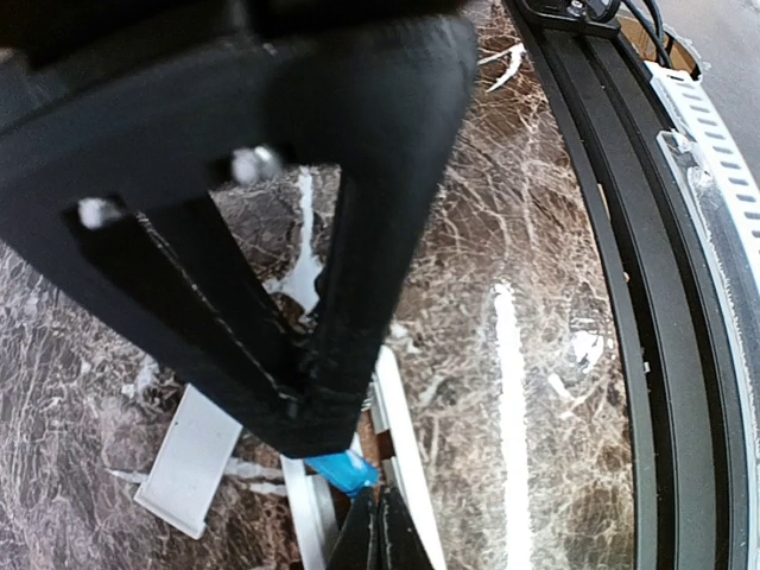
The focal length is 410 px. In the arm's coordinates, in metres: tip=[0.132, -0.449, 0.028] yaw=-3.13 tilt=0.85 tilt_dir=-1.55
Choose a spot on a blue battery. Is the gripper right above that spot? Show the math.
Blue battery: pixel (347, 472)
Going straight down, the gripper lands at: (380, 496)
Offset right in the picture: about -0.008 m
Offset up in the picture: about 0.008 m
Picture right, in the arm's axes = (cos(yaw), sin(yaw)) = (cos(-3.13), sin(-3.13)) = (-1.000, -0.012)
Picture up, in the arm's axes = (-sin(yaw), cos(yaw)) = (0.012, -1.000)
Move = offset right * picture right + offset up * picture up = -0.008 * (-1.000, -0.012) + 0.008 * (0.012, -1.000) = (0.008, -0.008) m
New position = tip + move = (0.132, -0.449) + (0.008, -0.008) = (0.140, -0.457) m
Distance to move = sqrt(0.008^2 + (-0.008)^2) = 0.011 m
Lined up (within 0.02 m)? 0.011 < 0.02, so yes
